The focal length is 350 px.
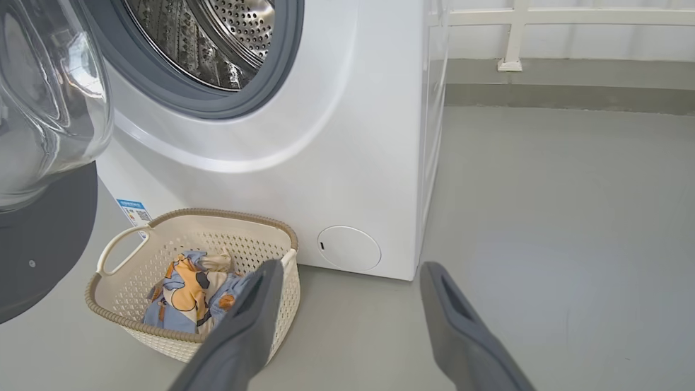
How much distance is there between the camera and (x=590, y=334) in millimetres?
478

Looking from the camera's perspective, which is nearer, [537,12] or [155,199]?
[155,199]

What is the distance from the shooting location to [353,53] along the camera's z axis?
36.5 cm

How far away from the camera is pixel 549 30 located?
1.112m

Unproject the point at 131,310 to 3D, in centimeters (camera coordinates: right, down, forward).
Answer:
(-33.0, 17.5, 52.2)

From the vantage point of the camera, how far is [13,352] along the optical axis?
550 mm

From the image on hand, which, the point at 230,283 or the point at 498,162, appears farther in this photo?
the point at 498,162

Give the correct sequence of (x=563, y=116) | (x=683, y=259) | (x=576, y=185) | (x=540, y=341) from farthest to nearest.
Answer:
(x=563, y=116) → (x=576, y=185) → (x=683, y=259) → (x=540, y=341)

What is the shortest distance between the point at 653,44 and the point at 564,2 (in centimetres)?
33.2

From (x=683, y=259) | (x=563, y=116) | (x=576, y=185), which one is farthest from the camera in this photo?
(x=563, y=116)

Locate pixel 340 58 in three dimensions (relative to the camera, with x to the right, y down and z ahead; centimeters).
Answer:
(-0.8, -14.5, 38.2)

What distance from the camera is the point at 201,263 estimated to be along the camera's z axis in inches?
22.11

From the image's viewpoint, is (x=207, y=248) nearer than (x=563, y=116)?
Yes

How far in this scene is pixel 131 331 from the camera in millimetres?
430

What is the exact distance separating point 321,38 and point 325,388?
427mm

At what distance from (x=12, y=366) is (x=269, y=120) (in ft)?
1.920

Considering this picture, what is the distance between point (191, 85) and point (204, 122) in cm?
6.1

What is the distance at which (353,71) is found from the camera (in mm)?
373

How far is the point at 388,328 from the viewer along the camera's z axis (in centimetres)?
51.9

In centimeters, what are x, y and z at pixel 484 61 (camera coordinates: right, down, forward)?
(43.9, -42.8, 116.1)

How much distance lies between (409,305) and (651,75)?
1.016m

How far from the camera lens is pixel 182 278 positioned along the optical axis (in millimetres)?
533
